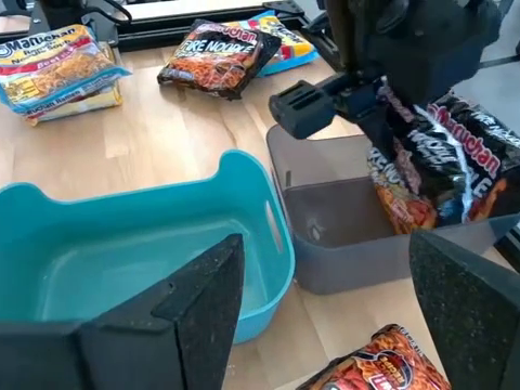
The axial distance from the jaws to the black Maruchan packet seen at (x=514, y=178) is 0.15 metres.
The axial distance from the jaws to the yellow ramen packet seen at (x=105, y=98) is 0.35 metres.
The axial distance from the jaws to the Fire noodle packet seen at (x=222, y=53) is 0.40 metres.
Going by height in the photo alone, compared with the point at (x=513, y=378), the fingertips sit higher.
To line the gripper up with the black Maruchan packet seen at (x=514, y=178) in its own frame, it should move 0.15 metres right and 0.02 metres down.
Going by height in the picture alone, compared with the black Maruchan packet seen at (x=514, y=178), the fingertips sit lower.
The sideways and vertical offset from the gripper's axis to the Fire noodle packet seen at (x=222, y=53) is 0.10 metres left and 0.07 metres up.
